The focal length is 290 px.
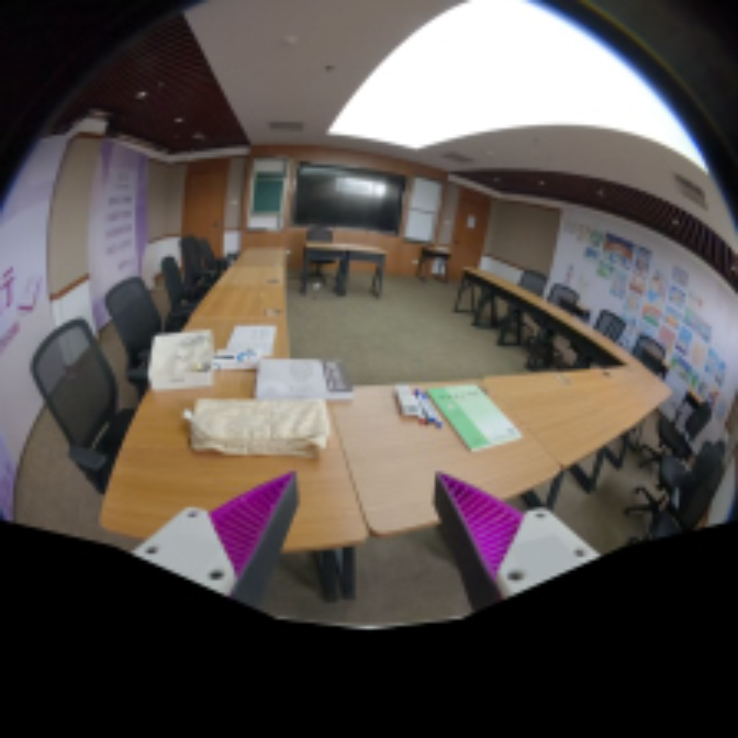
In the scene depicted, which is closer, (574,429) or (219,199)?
(574,429)

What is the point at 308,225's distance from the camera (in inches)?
202.01

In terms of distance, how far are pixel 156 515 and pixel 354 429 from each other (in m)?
0.533

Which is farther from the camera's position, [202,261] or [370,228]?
[370,228]

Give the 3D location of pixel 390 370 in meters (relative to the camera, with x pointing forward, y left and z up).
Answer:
(2.563, -0.187, -0.023)

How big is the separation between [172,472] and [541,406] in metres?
1.191

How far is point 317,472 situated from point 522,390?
0.862m

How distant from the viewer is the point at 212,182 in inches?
161.75

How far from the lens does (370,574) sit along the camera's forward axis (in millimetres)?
1026

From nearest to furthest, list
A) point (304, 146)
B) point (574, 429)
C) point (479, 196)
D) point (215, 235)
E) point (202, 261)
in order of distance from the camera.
point (574, 429), point (202, 261), point (304, 146), point (215, 235), point (479, 196)

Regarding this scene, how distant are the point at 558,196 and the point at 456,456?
5954 mm

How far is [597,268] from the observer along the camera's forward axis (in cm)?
368.4

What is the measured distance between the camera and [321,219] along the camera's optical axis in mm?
5127

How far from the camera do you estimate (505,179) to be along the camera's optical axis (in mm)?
4350

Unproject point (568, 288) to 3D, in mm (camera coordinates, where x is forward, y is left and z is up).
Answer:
(3199, -2775, 1111)

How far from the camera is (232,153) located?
382.8 centimetres

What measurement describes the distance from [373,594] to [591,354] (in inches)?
108.94

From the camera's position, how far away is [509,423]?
0.837 m

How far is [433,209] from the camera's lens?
18.658 ft

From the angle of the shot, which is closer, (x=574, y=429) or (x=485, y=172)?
(x=574, y=429)

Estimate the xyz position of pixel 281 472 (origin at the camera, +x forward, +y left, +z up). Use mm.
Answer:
(575, 189, -226)

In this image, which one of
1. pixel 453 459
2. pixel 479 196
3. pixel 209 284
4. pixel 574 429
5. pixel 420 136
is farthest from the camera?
pixel 479 196

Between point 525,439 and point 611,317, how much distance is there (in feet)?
11.623
